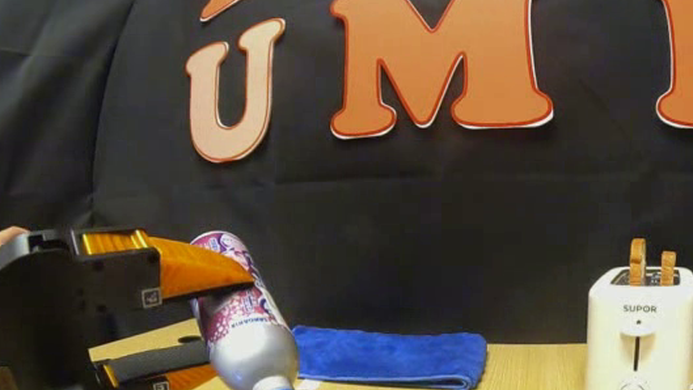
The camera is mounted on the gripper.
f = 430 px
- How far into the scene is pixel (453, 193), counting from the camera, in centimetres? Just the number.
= 61.7
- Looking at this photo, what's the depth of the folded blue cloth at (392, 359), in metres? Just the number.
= 0.564
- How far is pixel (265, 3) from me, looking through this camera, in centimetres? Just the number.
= 81.5
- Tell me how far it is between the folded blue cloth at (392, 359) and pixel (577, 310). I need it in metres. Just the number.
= 0.293
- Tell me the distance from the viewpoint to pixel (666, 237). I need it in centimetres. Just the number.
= 45.6
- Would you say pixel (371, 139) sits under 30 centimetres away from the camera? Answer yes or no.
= no
